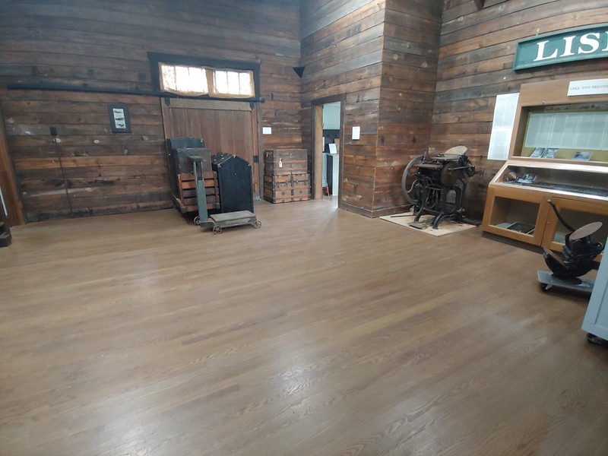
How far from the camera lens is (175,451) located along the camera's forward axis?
125 centimetres

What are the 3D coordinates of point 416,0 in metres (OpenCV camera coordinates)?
(1.56, -3.17, 4.31)

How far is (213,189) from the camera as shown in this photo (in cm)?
439

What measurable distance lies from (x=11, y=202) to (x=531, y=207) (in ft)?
22.6

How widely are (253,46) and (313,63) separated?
3.71 ft

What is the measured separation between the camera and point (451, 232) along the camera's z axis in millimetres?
4031

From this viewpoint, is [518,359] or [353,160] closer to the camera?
[518,359]

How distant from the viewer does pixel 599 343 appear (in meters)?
1.87

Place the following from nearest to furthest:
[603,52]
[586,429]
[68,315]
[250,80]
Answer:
[586,429], [68,315], [603,52], [250,80]

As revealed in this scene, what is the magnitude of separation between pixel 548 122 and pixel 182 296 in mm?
4311

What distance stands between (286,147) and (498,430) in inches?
229

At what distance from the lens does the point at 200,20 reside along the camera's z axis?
515 centimetres

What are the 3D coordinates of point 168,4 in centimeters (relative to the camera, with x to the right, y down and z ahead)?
(-214, -352, 489)

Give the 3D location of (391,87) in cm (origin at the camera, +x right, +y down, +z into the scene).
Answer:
(126, -201, 443)

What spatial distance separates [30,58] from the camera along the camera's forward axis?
4.29 meters

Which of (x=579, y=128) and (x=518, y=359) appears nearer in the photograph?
(x=518, y=359)

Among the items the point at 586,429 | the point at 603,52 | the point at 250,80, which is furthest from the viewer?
the point at 250,80

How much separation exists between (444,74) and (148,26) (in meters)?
4.64

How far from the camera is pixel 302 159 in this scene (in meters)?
6.00

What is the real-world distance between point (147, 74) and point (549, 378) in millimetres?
6003

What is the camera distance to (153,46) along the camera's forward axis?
493 centimetres

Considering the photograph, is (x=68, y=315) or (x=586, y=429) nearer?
(x=586, y=429)

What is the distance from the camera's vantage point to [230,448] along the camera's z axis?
4.12 ft
